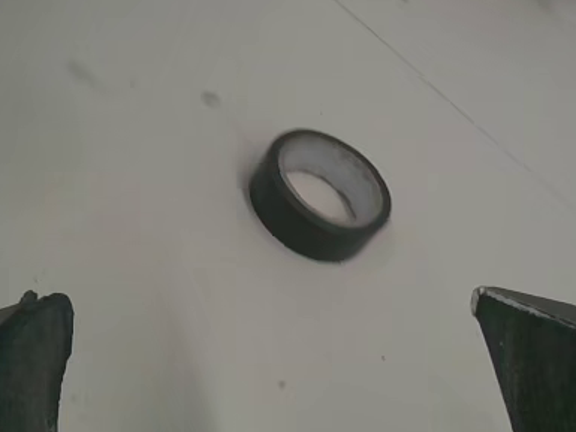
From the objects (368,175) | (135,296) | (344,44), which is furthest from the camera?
(344,44)

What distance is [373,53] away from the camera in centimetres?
30.9

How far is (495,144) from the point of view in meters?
0.306

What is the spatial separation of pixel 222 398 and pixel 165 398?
0.049 feet

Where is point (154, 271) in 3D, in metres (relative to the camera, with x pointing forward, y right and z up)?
(0.158, -0.037, -0.015)

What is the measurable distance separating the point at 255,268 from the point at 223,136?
0.057 metres

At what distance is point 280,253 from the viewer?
0.612 feet

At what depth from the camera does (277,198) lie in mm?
190

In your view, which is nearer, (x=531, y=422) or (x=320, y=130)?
(x=531, y=422)

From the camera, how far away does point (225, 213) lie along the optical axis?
0.187 m

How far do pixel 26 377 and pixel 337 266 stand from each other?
130 millimetres

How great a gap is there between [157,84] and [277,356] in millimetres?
110

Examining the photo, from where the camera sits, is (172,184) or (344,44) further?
(344,44)

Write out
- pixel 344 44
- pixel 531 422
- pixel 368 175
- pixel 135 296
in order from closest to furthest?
pixel 531 422, pixel 135 296, pixel 368 175, pixel 344 44

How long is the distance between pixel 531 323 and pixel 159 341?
0.092m

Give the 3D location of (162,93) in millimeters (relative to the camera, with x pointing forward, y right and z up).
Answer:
(210, -46, 44)

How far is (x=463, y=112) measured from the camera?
0.312 m

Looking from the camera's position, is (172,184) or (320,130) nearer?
(172,184)

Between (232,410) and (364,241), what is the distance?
7.9cm

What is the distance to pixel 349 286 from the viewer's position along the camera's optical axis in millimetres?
190

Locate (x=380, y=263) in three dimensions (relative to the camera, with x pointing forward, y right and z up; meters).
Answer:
(0.203, 0.031, -0.016)

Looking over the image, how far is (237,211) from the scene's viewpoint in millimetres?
190

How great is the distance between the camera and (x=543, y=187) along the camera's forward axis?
300 mm
